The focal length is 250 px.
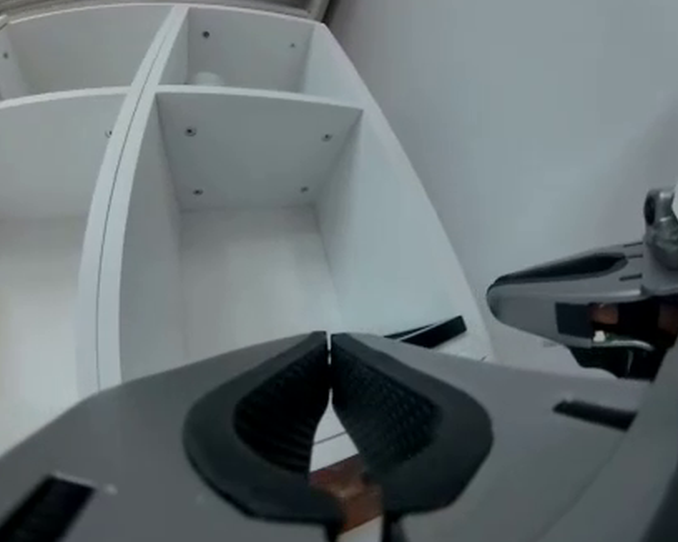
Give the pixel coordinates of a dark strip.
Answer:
(422, 333)

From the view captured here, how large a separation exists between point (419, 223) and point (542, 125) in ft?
1.32

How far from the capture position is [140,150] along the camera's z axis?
6.61 inches

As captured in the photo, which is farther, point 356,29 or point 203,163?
point 356,29

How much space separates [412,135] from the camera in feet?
2.23

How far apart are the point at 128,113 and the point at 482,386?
12.63 inches

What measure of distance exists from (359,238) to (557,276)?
0.27 metres

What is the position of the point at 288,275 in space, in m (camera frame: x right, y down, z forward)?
(-0.090, 0.009, 0.446)

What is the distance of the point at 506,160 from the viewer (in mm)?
453

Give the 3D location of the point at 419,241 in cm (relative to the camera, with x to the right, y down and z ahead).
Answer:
(8.6, -2.9, 25.9)

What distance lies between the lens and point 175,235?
342 mm

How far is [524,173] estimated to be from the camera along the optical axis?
42.7 centimetres

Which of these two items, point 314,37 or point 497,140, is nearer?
point 314,37

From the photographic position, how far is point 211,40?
1.105 feet

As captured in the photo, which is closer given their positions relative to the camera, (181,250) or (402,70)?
(181,250)

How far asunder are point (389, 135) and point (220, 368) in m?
0.31

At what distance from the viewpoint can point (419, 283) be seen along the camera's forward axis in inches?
10.57

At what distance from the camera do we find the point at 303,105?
262mm
